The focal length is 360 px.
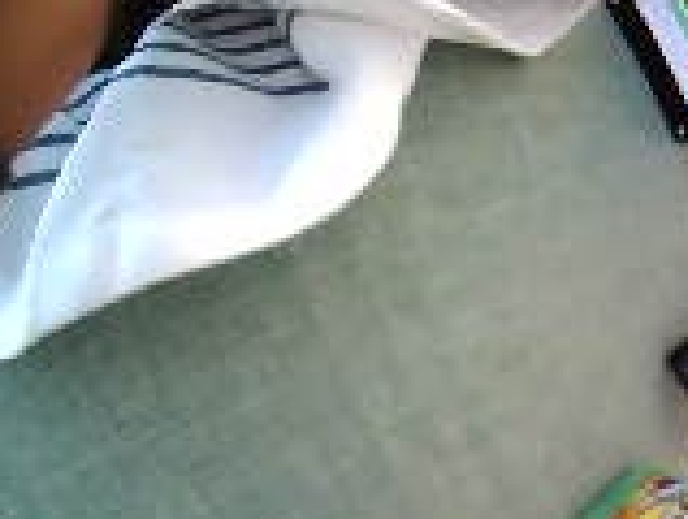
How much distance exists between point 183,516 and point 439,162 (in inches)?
6.60

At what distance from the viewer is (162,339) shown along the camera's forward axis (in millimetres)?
109

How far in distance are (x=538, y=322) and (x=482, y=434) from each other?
55 millimetres

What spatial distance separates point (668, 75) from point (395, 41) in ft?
0.707

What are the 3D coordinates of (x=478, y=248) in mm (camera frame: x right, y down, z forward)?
(52, -4, 132)

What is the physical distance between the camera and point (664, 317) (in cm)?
15.5

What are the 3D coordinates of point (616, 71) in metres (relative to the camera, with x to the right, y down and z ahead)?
(0.168, -0.130, 0.162)

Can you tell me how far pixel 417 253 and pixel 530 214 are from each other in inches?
2.23

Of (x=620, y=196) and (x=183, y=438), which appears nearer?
(x=183, y=438)

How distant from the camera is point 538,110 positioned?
144 millimetres

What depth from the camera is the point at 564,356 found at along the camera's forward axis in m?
0.137

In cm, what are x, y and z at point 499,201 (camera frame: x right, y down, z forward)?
(6.3, -2.5, 13.5)

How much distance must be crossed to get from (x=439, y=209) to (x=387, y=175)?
2.4 cm

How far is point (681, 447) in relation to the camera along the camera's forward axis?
0.496 feet

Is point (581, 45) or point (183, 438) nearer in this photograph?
point (183, 438)

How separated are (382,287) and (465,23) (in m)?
0.092

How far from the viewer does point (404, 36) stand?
0.112m

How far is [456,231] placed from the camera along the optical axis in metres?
0.131

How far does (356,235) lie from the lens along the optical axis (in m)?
0.124

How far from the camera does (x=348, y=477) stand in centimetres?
11.6
